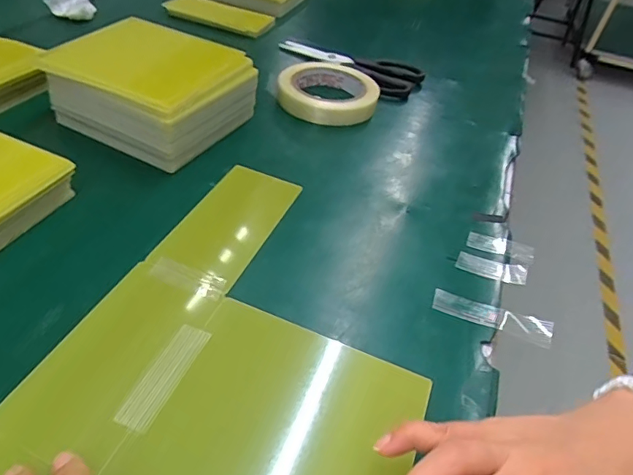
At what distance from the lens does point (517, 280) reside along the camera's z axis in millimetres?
378

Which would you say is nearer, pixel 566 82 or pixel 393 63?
pixel 393 63

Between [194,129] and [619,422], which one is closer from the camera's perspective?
[619,422]

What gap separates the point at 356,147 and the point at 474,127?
0.481 ft

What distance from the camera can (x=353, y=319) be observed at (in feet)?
1.104

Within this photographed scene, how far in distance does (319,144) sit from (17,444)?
1.160ft

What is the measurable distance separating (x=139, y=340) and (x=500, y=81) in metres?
0.588

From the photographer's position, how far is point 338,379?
0.296m

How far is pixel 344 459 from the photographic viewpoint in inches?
10.47

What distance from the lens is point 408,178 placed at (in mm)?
473

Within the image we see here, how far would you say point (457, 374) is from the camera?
0.314m

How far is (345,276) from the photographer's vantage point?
0.366m

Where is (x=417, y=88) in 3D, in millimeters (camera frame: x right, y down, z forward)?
(123, -181, 613)

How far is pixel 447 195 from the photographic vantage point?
465 millimetres

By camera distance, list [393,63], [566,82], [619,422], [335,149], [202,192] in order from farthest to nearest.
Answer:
[566,82] > [393,63] > [335,149] > [202,192] > [619,422]

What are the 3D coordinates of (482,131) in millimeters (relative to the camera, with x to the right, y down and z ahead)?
(181, -117, 558)

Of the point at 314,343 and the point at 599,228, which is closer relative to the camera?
the point at 314,343

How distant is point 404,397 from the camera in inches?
11.66

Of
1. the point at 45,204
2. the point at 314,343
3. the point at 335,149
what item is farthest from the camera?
the point at 335,149

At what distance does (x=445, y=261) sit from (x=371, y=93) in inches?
9.24

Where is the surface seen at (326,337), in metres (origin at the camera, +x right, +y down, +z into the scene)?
(0.006, 0.065, 0.321)

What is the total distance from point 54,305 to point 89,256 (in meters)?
0.048

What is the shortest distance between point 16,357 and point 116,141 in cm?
21.9
